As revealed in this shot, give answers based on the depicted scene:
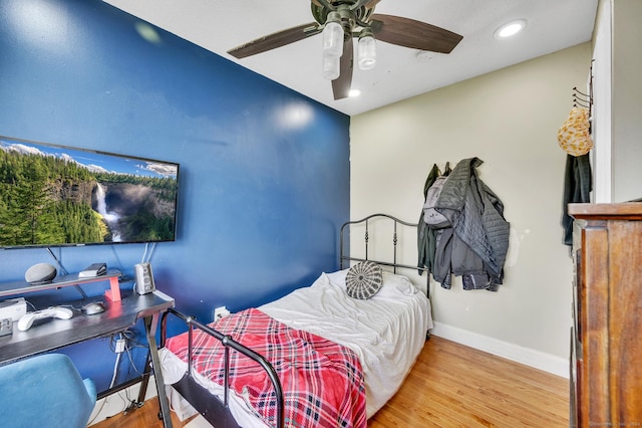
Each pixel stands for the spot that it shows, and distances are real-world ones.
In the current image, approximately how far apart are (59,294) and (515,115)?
352 centimetres

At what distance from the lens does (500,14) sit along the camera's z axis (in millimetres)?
1663

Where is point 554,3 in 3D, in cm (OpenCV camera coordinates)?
(142, -128, 157)

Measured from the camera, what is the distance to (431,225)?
8.11ft

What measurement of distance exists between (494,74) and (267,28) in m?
2.03

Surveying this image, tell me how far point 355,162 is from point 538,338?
8.23 ft

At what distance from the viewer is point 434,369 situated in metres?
2.13

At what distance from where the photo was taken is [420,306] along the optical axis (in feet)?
7.80

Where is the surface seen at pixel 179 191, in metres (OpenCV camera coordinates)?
(-1.05, -0.17, 1.90)

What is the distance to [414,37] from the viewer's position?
129cm

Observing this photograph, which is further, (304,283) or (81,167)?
(304,283)

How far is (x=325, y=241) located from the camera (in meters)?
3.12

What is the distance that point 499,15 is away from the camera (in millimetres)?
1672

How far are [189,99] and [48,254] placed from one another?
1.32 meters

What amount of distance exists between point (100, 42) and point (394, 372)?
9.29ft

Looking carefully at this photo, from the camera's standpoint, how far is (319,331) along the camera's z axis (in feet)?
5.95

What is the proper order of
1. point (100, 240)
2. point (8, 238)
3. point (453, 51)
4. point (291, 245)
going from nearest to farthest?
point (8, 238) < point (100, 240) < point (453, 51) < point (291, 245)

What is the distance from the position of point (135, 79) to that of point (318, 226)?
2.05 meters

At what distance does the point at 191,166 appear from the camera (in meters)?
1.97

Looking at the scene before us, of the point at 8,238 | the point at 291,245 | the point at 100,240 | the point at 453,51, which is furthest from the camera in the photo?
the point at 291,245

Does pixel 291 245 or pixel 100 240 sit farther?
pixel 291 245

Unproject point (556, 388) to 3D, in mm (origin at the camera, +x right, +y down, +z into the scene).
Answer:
(1734, 1283, 1894)

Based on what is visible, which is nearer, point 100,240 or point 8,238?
point 8,238
